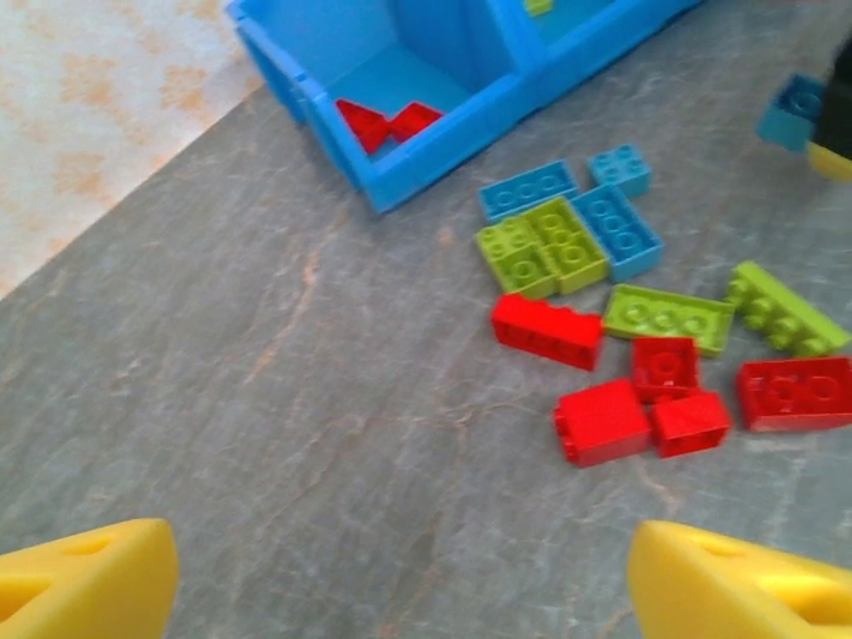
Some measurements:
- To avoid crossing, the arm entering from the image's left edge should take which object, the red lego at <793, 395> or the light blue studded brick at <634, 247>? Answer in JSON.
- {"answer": "the light blue studded brick"}
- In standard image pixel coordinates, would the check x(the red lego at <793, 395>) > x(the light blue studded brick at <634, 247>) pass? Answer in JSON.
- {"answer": "yes"}
